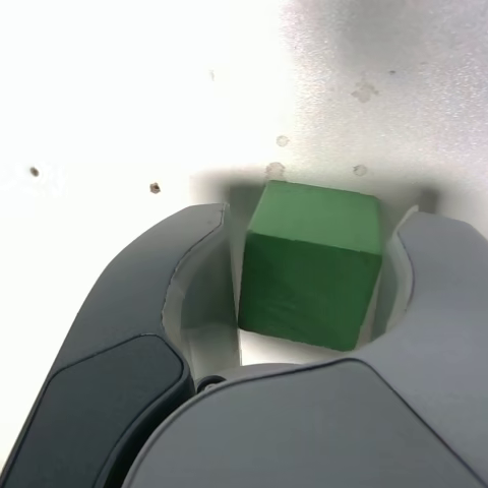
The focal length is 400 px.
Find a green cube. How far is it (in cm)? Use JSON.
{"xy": [312, 254], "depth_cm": 11.4}
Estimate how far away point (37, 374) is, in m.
0.261
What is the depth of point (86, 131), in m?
0.158
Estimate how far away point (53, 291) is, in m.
0.213
